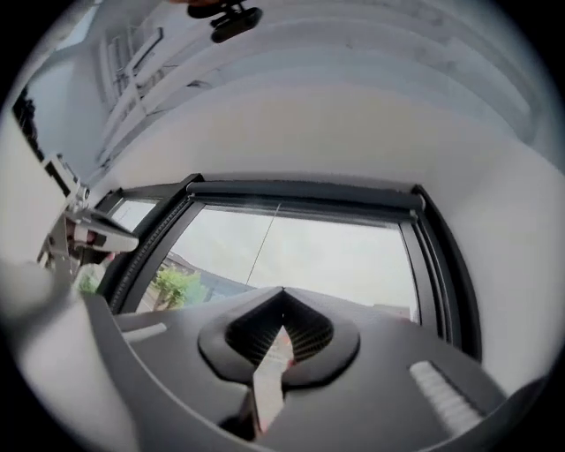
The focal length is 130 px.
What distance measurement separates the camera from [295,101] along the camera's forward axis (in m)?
0.25

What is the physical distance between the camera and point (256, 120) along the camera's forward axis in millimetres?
308

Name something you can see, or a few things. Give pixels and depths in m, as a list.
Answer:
- screen [304,196]: 0.367 m

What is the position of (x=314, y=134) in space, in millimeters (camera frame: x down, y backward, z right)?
(-225, -301, 77)

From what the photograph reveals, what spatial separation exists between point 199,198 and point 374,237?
0.59 meters

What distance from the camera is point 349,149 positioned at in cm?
30.3

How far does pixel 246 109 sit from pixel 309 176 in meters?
0.27

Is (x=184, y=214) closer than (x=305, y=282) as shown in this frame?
No

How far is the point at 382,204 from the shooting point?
12.05 inches

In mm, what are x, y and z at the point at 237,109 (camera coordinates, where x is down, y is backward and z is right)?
(-312, -294, -129)

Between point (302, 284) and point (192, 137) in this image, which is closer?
point (302, 284)

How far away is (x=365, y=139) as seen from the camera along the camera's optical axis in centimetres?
26.9

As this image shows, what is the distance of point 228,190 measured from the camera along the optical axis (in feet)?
1.36

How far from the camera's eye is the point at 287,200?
0.38 m

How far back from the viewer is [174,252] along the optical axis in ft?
1.13

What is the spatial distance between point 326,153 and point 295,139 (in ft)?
0.30

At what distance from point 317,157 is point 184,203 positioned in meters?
0.51
